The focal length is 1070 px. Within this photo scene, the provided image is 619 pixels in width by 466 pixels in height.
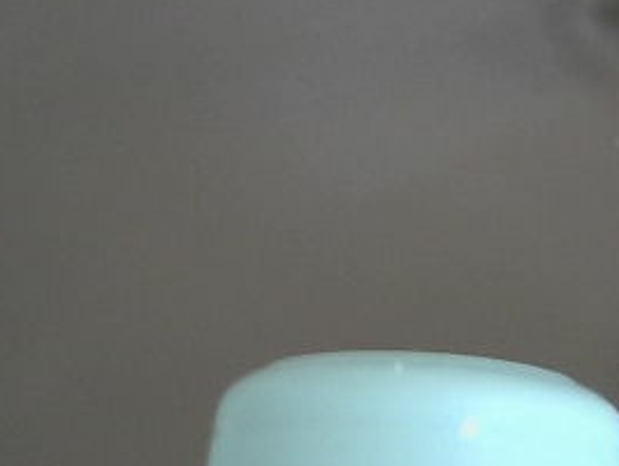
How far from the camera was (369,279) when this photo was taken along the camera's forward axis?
0.518m

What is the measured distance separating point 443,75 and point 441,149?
0.206ft

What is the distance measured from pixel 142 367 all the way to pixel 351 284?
10.5 cm

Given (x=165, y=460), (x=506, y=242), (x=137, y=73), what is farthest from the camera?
(x=137, y=73)

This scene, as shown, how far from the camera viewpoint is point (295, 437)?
12.8cm

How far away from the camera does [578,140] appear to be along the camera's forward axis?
1.852ft

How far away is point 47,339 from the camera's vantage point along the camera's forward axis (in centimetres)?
51.8

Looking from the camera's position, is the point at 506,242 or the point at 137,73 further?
the point at 137,73

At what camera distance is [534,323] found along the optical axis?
48.8 cm

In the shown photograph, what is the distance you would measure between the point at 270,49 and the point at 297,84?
1.59 inches

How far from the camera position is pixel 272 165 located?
0.580 meters

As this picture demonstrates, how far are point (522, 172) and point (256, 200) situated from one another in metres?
0.139

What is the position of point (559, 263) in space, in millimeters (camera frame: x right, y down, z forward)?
(118, 14, 510)

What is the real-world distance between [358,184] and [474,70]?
0.361ft

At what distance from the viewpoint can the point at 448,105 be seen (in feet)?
1.956

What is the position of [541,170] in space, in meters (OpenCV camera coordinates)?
(0.120, -0.033, 0.554)

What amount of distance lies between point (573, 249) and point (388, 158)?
0.370 feet

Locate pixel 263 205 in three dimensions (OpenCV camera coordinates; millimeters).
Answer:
(-24, -15, 561)

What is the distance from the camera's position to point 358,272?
20.53 inches

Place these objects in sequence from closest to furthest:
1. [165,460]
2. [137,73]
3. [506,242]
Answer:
[165,460], [506,242], [137,73]

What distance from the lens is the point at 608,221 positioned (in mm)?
523
